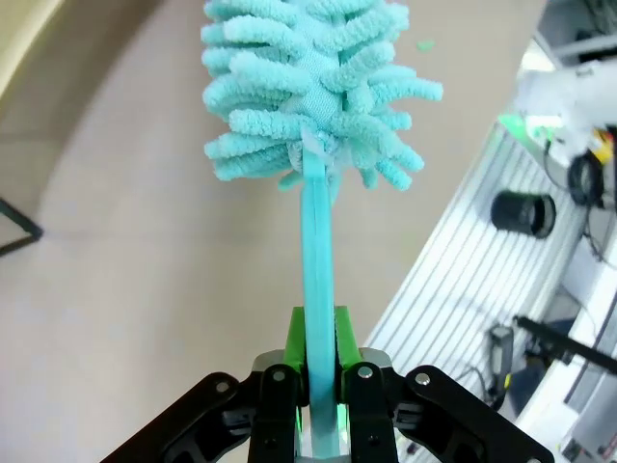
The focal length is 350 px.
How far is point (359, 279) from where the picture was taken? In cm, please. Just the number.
37.8

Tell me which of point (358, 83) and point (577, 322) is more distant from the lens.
point (577, 322)

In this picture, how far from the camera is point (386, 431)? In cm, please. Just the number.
7.7

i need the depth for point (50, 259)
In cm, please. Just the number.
28.1

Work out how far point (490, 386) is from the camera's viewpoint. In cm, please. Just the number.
68.2

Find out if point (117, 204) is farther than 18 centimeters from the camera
Yes

